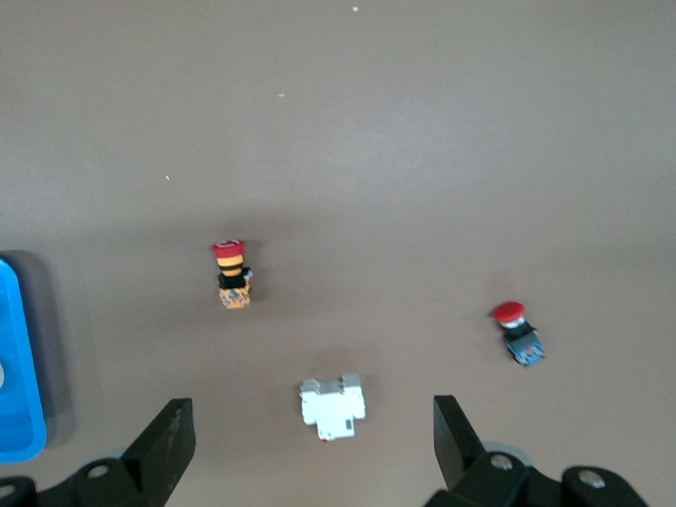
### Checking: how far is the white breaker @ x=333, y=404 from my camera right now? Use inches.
About 20.0 inches.

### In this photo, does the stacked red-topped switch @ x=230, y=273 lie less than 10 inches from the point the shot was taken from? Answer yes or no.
No.

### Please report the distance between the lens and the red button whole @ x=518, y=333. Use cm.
About 50.9 centimeters.

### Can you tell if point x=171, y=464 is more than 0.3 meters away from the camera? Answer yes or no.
No.

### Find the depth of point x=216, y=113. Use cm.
About 47.6 centimeters.

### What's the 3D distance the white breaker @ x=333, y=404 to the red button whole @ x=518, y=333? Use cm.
About 24.7 centimeters.

